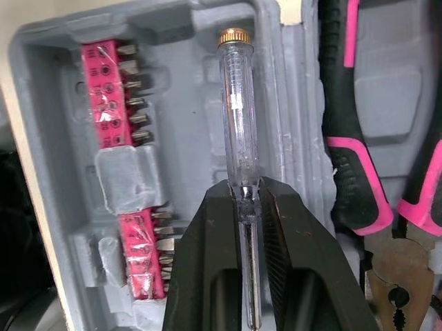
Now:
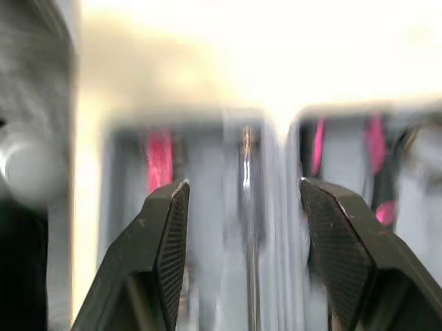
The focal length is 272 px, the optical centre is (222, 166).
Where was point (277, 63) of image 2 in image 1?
out of view
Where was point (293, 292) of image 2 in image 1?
hidden
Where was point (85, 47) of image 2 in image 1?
out of view
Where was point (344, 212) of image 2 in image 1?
on the gripper
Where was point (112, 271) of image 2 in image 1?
on the gripper
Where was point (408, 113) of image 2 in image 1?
out of view
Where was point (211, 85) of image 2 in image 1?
out of view
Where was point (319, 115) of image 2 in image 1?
out of view
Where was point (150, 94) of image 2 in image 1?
out of view
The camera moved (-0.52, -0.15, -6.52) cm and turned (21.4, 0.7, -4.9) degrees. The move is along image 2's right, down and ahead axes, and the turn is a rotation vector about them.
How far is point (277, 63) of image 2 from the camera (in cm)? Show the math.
In image 1: out of view, so can't triangulate
Depth by eye ≈ 20.5 cm
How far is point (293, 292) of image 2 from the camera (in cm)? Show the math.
In image 1: hidden, so can't triangulate
Depth by eye ≈ 15.9 cm
